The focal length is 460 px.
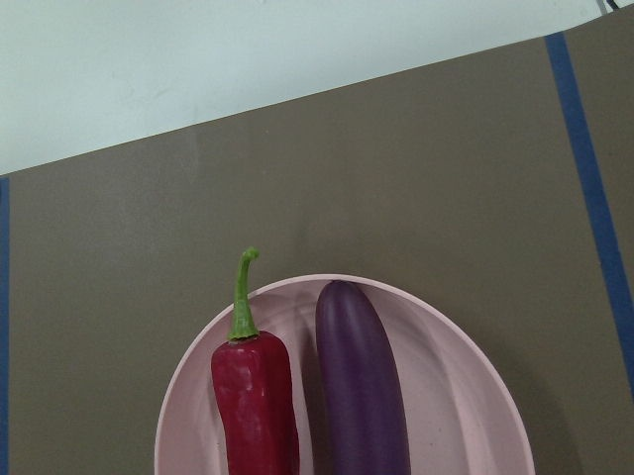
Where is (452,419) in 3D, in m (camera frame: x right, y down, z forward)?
(0.071, 0.095, 0.243)

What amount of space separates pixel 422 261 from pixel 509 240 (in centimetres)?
4.9

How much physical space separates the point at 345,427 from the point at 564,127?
0.656ft

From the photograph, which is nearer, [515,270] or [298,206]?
[515,270]

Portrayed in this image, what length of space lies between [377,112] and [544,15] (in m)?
0.170

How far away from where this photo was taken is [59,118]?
48.0 centimetres

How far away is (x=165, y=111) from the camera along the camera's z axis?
0.442 meters

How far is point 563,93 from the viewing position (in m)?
0.258

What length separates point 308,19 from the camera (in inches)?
16.12

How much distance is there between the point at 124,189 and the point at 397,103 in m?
0.202

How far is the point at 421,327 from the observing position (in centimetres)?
24.6

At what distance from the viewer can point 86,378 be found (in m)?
0.320

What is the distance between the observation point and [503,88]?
26.8 cm

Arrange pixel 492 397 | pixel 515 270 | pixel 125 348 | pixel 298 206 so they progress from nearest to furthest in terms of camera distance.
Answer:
pixel 492 397 → pixel 515 270 → pixel 298 206 → pixel 125 348

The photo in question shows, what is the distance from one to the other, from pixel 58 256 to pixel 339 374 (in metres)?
0.239

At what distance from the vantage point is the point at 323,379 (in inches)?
9.32

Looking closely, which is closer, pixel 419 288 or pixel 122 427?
pixel 419 288

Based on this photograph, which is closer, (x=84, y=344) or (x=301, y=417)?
(x=301, y=417)

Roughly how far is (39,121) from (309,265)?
1.251 ft

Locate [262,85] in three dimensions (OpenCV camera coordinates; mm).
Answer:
(-49, -138, 412)

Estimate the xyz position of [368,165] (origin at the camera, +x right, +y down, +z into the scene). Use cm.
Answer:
(3.2, -4.6, 28.4)

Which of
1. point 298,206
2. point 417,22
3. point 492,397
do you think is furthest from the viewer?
point 417,22

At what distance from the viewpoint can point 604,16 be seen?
257 millimetres
